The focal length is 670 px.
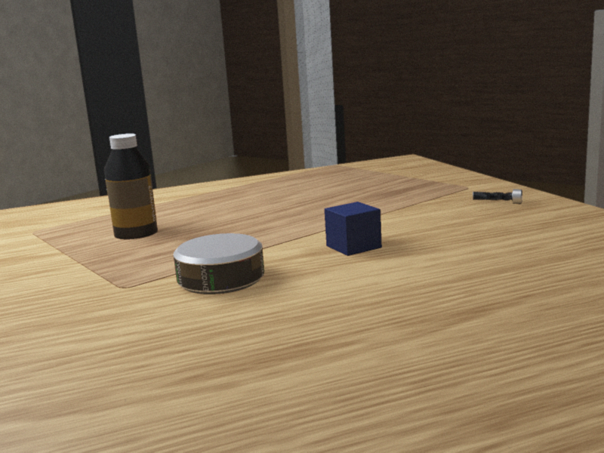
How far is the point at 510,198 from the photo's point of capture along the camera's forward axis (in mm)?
843

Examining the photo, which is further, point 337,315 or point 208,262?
point 208,262

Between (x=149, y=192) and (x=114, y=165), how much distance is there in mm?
53

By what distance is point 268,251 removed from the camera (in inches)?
28.44

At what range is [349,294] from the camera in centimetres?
59.1

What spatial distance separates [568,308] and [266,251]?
0.318 meters

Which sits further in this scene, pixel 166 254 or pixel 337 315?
pixel 166 254

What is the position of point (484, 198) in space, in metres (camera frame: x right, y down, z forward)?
(0.233, -0.036, 0.853)

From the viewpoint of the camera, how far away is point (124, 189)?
0.782 meters

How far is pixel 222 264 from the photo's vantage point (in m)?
0.600

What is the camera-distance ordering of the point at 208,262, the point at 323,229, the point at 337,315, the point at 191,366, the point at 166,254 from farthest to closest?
the point at 323,229, the point at 166,254, the point at 208,262, the point at 337,315, the point at 191,366

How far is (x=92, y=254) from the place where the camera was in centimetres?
75.3

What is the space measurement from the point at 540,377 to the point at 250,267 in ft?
0.917

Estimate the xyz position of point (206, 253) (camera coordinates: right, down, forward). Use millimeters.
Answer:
(-88, 25, 617)

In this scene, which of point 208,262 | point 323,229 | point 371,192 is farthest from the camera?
point 371,192

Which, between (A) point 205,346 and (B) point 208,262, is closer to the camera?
(A) point 205,346

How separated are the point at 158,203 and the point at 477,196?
1.477 feet

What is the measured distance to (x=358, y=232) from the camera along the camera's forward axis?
690mm

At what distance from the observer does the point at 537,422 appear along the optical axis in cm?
38.5

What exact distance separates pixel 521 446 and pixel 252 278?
313mm

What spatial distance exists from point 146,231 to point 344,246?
258mm

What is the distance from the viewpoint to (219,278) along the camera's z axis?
60.3 centimetres

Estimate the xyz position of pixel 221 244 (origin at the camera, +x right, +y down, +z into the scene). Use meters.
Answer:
(-0.077, 0.017, 0.641)
